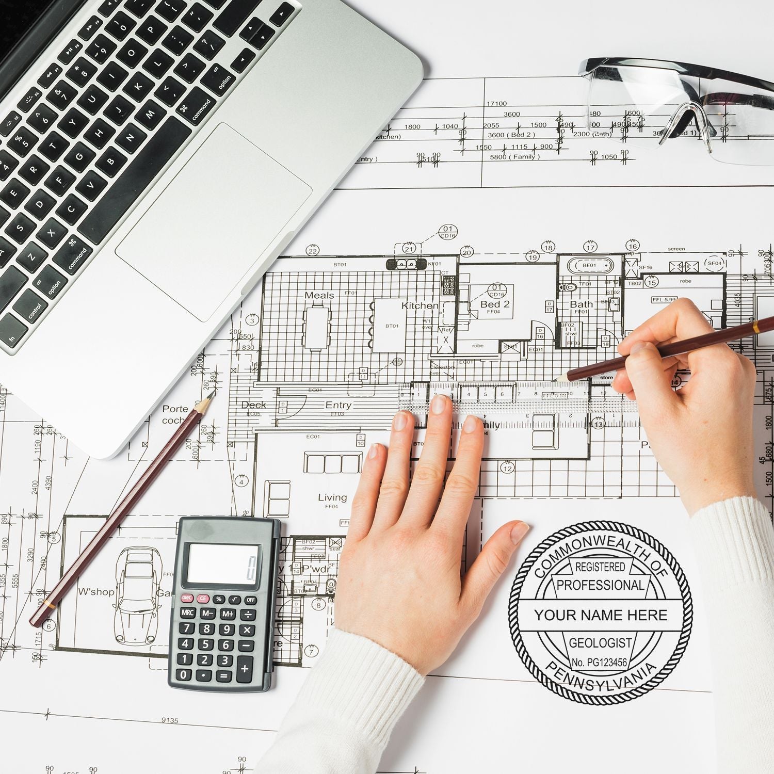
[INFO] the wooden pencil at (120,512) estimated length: 7 in
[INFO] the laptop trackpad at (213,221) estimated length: 4 in
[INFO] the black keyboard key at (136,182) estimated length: 4 in
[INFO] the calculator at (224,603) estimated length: 4 in
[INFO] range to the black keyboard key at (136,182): 26 in
